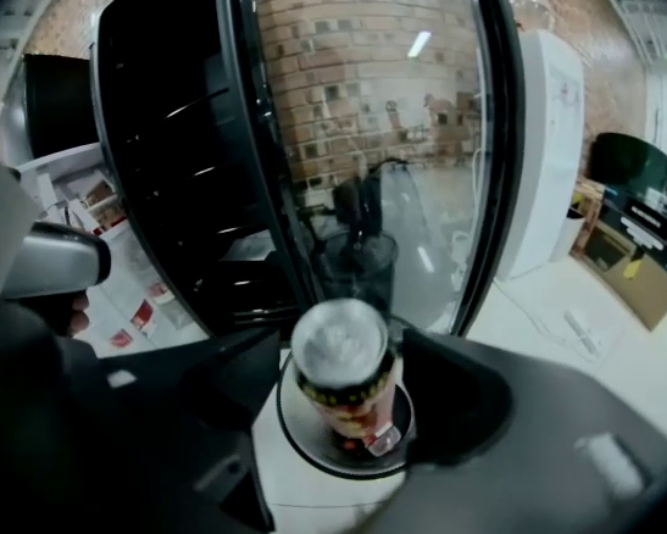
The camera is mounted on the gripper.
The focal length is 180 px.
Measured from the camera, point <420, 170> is 614 mm away.
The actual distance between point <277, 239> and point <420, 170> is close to 646 mm.
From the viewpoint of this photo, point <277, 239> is 254 mm away.
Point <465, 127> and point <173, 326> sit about 1475 mm from each other.
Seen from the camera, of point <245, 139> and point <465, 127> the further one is point <465, 127>.
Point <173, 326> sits 659 mm from the camera.
